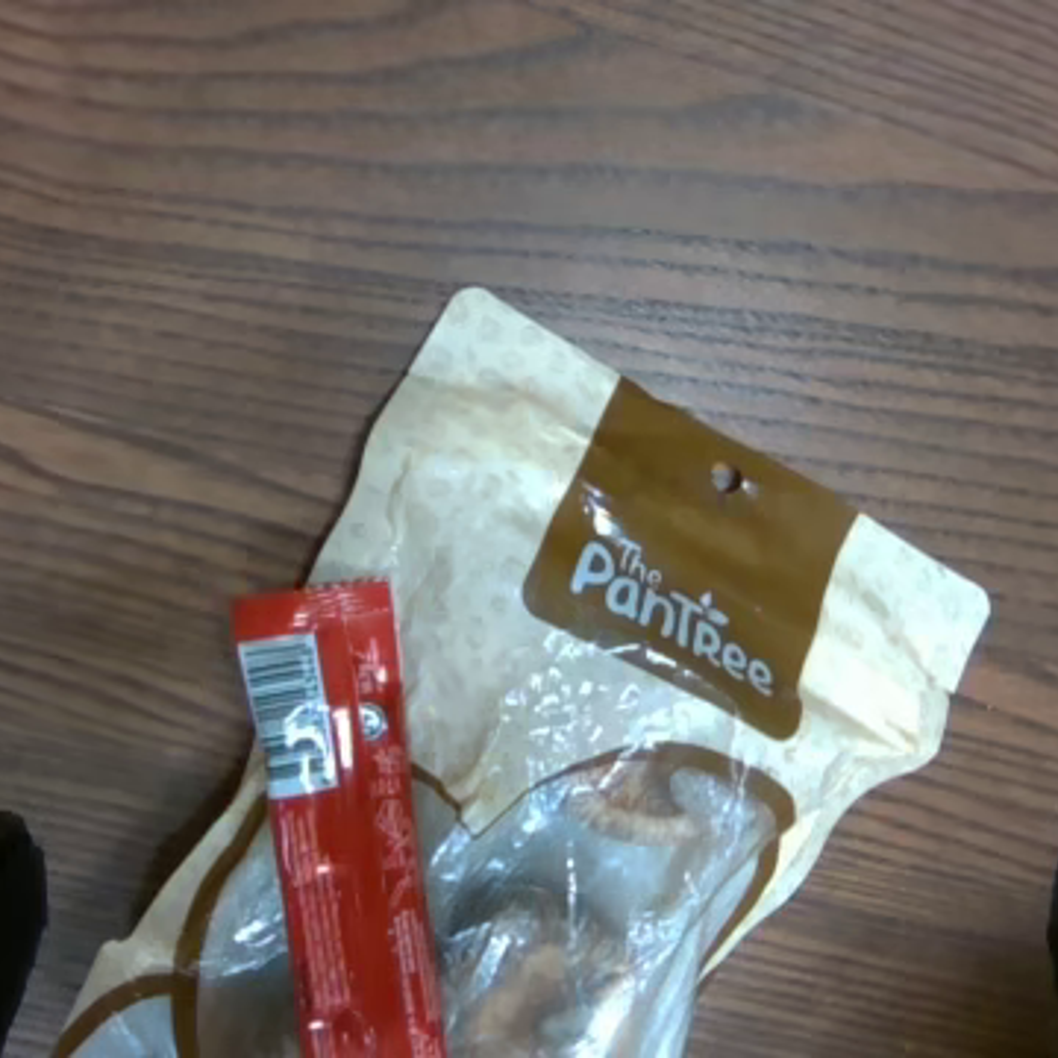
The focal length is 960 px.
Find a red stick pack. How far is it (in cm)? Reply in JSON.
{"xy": [315, 636], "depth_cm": 19.9}
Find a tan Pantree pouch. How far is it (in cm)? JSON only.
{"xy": [689, 642], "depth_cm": 20.7}
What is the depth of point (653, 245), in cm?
23.0
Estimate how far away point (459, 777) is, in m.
0.205
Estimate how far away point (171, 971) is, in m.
0.197
